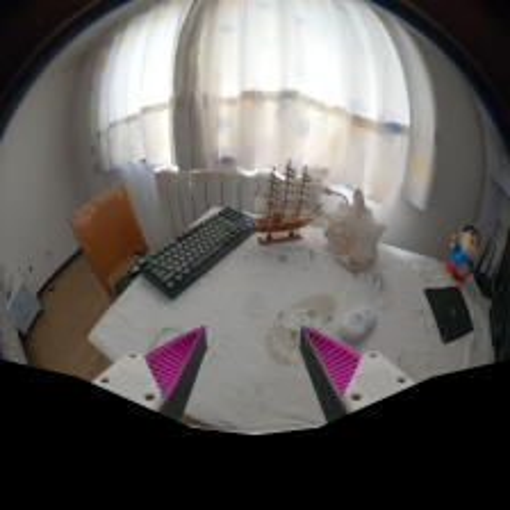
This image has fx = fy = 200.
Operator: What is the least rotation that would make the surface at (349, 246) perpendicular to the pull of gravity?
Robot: about 76°
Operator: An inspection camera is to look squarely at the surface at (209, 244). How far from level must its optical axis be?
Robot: about 82°
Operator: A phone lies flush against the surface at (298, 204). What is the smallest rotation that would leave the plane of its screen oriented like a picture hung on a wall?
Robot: about 4°
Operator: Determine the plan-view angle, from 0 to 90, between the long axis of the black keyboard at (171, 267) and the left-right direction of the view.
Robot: about 57°
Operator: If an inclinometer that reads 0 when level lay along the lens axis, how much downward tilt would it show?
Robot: about 39°
